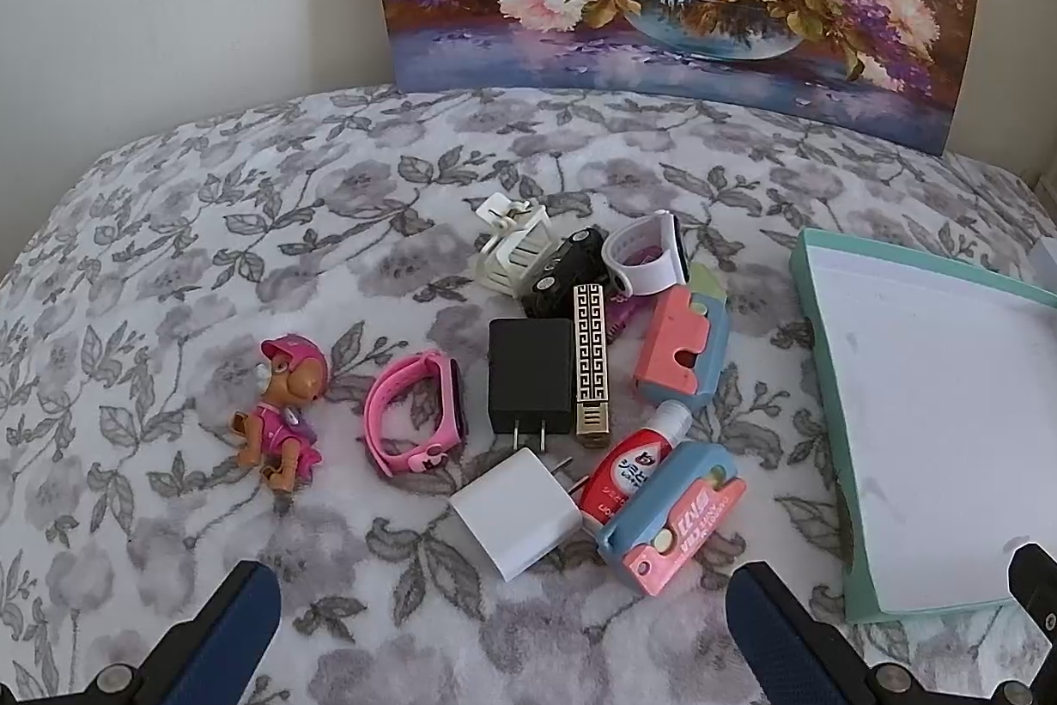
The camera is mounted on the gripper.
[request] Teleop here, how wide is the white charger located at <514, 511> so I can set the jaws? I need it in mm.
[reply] 43 mm
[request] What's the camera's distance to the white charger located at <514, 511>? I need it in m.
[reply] 0.22 m
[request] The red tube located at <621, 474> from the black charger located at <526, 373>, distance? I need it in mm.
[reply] 65 mm
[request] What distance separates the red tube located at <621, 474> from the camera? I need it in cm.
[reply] 23 cm
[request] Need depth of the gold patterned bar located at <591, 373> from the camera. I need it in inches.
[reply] 10 in
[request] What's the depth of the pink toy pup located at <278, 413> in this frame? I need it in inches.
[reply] 10 in
